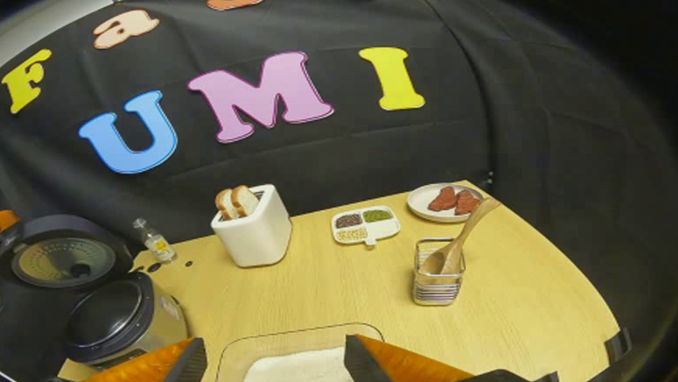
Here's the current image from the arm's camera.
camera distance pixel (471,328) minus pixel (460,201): -321 mm
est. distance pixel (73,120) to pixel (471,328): 1299 mm
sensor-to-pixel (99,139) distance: 619 mm
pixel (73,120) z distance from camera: 536 mm
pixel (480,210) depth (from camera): 335 mm
